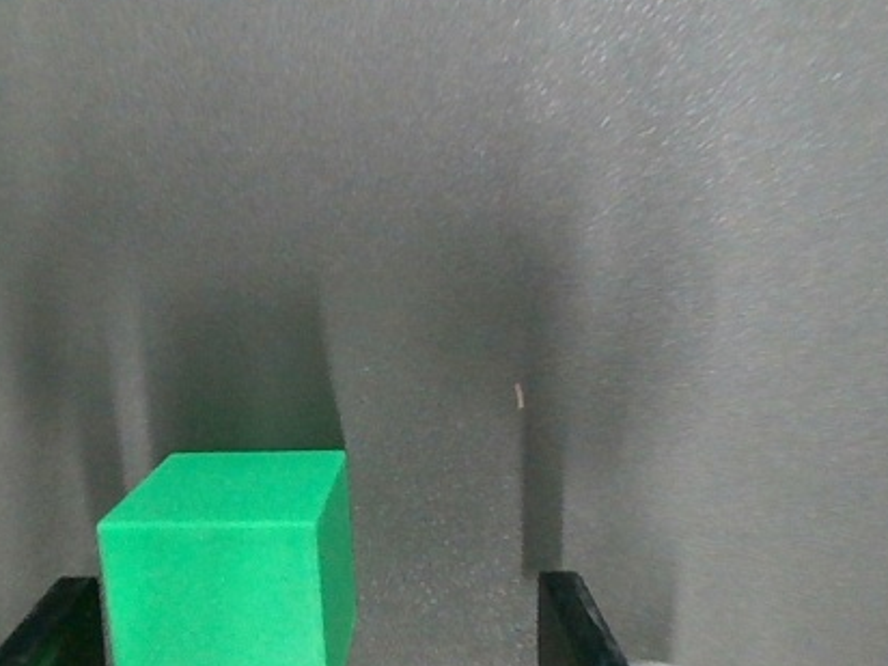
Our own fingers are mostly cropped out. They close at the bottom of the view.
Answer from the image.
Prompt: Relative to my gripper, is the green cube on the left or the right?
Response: left

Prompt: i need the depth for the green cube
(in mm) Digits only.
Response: 130

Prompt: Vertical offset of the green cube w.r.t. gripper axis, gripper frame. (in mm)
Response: 29 up

